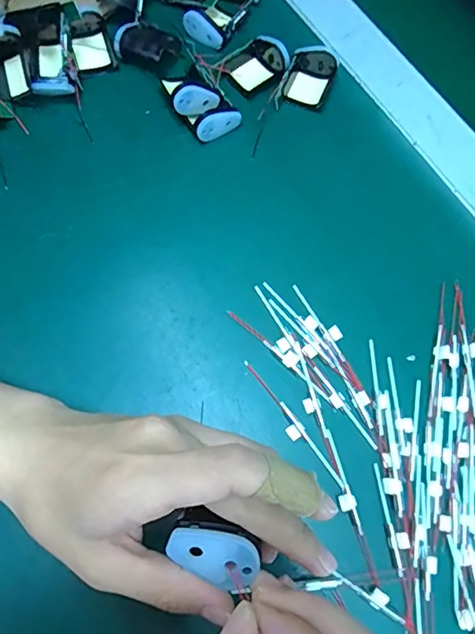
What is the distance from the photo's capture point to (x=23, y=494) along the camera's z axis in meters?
0.205

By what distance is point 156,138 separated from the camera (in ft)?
1.219

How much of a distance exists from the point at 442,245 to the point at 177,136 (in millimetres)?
207

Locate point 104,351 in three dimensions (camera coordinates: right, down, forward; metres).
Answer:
(-0.084, 0.022, 0.316)

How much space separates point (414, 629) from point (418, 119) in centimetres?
33.9

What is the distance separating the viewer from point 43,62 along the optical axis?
0.382m

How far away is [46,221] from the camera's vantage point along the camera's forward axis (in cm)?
34.5

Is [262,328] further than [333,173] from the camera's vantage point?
No

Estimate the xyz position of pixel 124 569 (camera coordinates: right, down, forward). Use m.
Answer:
(-0.043, 0.096, 0.190)

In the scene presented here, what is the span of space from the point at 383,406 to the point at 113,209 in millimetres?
223

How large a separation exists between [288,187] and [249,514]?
0.241m

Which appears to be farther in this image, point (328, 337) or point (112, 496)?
point (328, 337)

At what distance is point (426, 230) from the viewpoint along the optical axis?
35.3 centimetres

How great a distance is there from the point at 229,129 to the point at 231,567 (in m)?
0.294

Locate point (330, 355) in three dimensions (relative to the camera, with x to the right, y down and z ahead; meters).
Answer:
(0.059, 0.024, 0.316)

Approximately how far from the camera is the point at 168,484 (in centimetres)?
17.2

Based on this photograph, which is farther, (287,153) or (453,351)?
(287,153)

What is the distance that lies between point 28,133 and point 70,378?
192mm

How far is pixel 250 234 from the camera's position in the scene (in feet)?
1.136

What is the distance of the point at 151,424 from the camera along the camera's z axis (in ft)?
0.637

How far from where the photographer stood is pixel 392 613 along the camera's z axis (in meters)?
0.269

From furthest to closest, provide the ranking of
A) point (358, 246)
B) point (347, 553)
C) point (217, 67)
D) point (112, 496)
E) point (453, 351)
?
point (217, 67) > point (358, 246) > point (453, 351) > point (347, 553) > point (112, 496)

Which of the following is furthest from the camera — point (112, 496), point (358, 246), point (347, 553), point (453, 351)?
point (358, 246)
